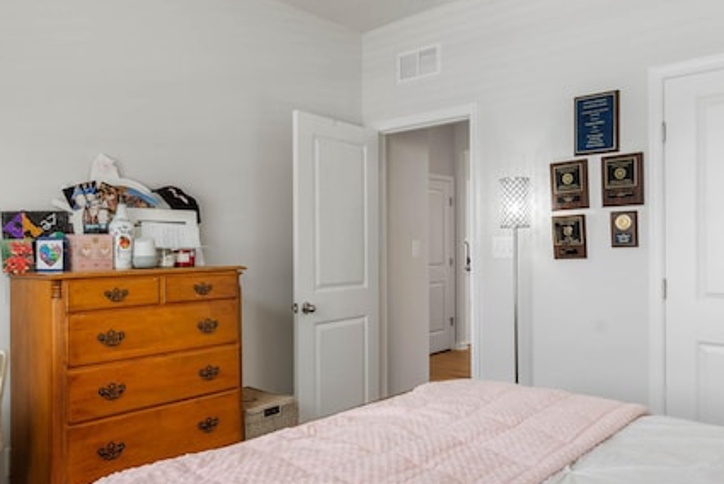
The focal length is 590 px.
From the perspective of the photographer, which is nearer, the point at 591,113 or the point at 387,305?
the point at 591,113

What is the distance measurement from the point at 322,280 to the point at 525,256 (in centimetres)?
121

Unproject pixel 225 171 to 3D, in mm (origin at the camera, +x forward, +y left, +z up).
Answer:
(3390, 772, 400)

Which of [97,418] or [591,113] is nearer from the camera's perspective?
[97,418]

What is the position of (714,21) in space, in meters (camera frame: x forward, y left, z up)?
(2.64, -1.61, 1.01)

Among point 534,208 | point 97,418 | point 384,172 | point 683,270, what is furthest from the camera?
point 384,172

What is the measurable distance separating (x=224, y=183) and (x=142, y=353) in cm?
125

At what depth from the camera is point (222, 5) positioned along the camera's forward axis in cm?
339

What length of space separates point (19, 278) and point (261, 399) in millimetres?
1279

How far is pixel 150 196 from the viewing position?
2954 millimetres

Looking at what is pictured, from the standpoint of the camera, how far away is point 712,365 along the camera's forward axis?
8.64 feet

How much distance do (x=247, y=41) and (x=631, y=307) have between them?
260 cm

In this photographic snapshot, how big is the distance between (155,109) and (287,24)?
3.67ft

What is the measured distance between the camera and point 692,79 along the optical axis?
8.89ft

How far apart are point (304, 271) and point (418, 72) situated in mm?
1519

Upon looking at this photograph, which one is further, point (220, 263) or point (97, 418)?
point (220, 263)

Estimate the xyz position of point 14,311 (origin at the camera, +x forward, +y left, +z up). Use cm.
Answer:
(249, 144, -29)

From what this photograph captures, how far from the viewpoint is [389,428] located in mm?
1552

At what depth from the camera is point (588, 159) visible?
9.97ft

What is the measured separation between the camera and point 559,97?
317cm

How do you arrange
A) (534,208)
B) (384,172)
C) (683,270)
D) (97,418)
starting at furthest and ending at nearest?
(384,172) → (534,208) → (683,270) → (97,418)

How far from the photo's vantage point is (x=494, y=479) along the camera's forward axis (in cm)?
124

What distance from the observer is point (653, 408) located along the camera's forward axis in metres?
2.78
